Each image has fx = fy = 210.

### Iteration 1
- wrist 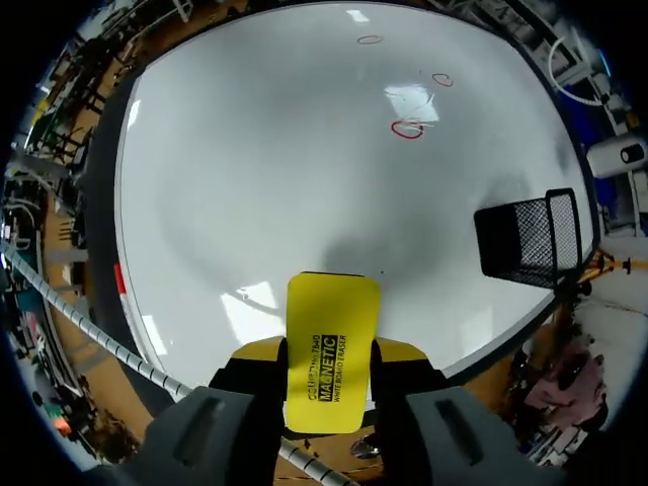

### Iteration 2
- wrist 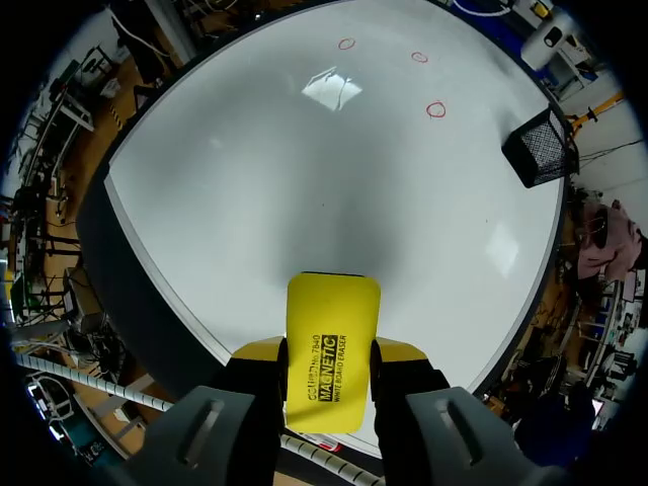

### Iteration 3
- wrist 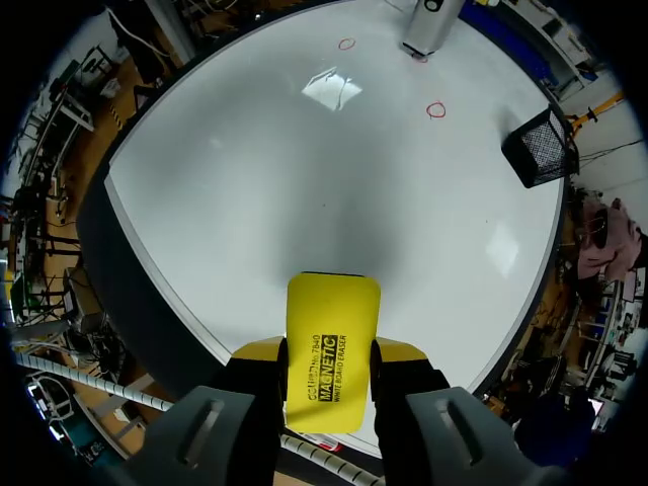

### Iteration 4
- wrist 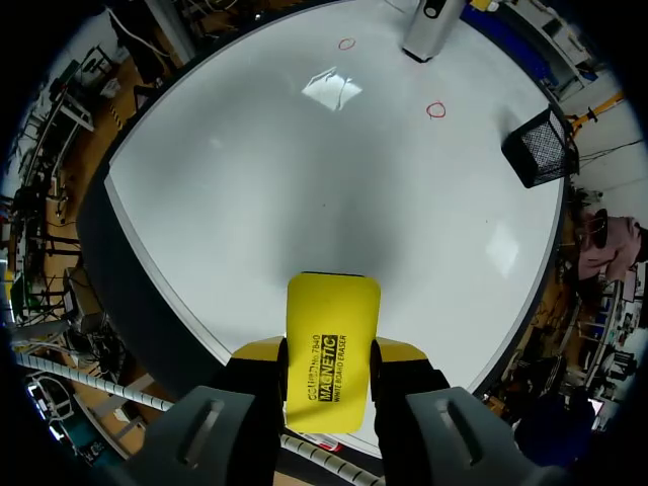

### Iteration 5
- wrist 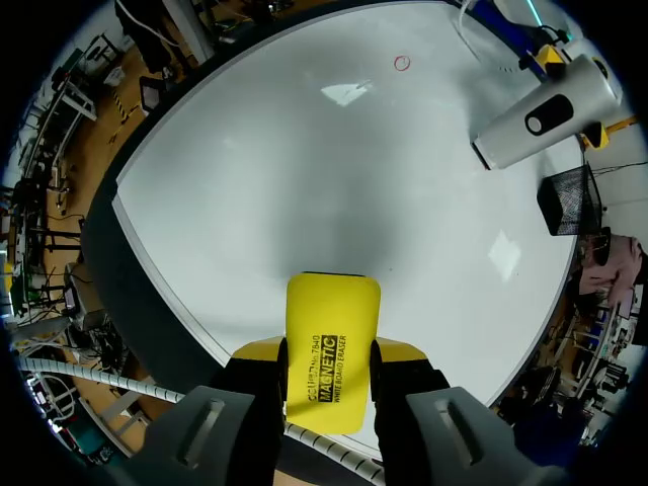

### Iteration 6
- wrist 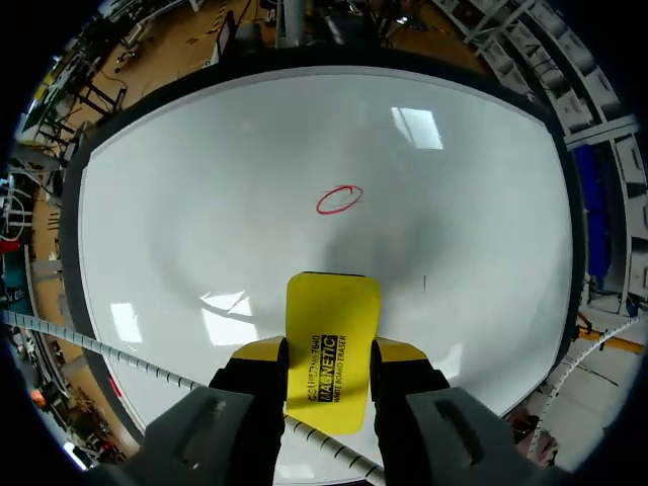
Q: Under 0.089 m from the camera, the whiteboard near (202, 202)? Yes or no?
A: No.
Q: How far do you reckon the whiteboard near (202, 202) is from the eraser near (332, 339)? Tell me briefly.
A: Just about 0.160 m.
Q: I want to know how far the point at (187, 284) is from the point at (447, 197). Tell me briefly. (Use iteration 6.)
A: About 0.268 m, straight-line.
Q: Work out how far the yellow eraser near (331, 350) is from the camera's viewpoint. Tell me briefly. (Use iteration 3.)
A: The yellow eraser near (331, 350) sits about 0.095 m away.
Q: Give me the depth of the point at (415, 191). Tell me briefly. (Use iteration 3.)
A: The depth is 0.186 m.
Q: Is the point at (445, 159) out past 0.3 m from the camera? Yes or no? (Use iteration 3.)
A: No.
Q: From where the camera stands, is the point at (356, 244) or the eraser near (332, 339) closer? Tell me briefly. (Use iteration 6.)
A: I'd say the eraser near (332, 339).
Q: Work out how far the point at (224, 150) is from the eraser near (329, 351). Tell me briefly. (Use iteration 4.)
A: That's roughly 0.201 m.
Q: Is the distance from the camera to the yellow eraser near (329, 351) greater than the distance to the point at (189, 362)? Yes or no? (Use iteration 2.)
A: No.
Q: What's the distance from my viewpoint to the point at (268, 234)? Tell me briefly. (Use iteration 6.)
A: The camera is 0.173 m from the point at (268, 234).
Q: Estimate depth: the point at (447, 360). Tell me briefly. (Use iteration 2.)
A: I'd estimate 0.178 m.
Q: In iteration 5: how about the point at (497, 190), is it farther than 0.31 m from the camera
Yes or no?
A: No.
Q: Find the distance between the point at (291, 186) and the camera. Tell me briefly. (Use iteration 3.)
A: 0.181 m.
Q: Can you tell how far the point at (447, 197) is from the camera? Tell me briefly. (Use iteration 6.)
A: About 0.187 m.
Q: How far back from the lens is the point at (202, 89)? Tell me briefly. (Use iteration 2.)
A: 0.184 m.
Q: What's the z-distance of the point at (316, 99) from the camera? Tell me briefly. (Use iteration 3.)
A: The camera is 0.187 m from the point at (316, 99).
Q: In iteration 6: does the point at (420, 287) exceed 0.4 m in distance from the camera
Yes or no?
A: No.
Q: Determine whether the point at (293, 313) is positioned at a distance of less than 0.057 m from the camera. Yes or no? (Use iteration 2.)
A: No.
